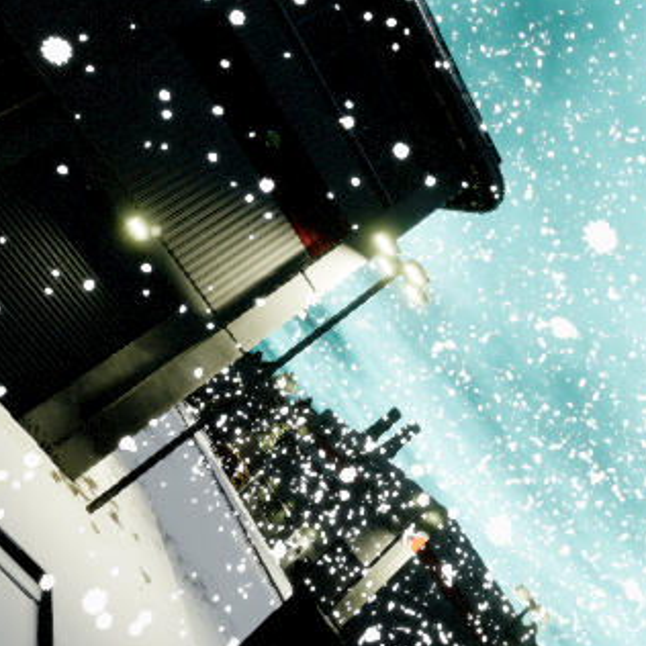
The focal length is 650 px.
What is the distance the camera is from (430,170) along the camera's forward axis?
1983 cm

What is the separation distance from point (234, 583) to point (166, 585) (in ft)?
41.2

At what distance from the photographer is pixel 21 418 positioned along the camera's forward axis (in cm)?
1748

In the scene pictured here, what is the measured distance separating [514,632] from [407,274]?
42.3m

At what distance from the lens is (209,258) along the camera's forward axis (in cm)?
1811

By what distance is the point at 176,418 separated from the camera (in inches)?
2559

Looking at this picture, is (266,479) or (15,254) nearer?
(15,254)

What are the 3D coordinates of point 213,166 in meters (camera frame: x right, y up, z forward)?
(-2.79, 4.21, 17.57)

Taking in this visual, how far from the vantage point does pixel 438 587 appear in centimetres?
4823

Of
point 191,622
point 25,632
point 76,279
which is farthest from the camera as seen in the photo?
point 191,622

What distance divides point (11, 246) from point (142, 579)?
845 centimetres

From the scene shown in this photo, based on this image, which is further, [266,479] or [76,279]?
[266,479]

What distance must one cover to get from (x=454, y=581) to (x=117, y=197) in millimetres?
40786

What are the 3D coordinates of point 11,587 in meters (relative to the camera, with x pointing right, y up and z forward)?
(-4.67, -3.95, 12.08)

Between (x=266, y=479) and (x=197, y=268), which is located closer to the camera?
(x=197, y=268)

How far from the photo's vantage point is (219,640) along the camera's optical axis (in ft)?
72.1

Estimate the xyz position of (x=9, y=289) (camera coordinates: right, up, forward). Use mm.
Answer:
(-7149, 988, 17015)

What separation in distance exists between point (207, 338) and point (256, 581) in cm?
2350

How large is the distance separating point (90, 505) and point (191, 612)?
5655mm

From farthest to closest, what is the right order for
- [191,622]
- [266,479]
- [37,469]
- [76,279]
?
[266,479] → [191,622] → [76,279] → [37,469]

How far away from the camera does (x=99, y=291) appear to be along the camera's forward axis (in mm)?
17705

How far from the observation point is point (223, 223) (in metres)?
18.0

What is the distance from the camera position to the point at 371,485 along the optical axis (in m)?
55.3
